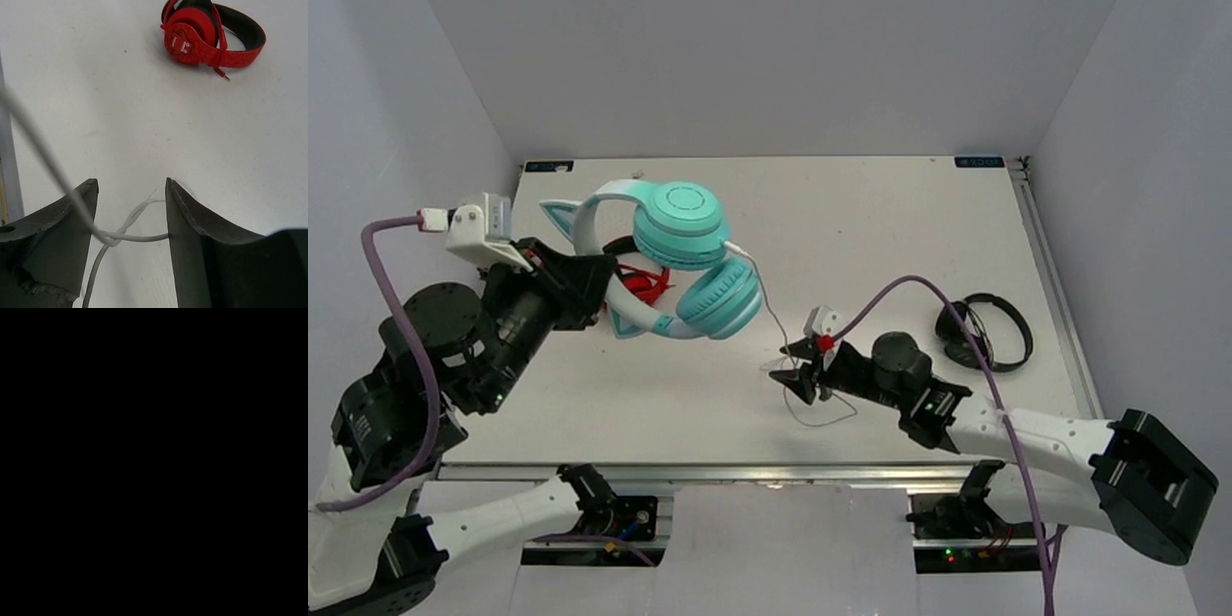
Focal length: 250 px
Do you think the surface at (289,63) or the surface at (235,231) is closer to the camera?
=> The surface at (235,231)
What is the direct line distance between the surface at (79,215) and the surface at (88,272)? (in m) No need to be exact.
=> 0.18 m
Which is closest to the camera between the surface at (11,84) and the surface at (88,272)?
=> The surface at (88,272)
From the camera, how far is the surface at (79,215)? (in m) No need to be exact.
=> 0.11 m
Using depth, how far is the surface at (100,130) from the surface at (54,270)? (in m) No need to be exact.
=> 0.29 m
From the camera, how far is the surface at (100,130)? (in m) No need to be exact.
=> 0.35 m
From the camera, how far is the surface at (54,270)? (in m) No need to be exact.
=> 0.07 m
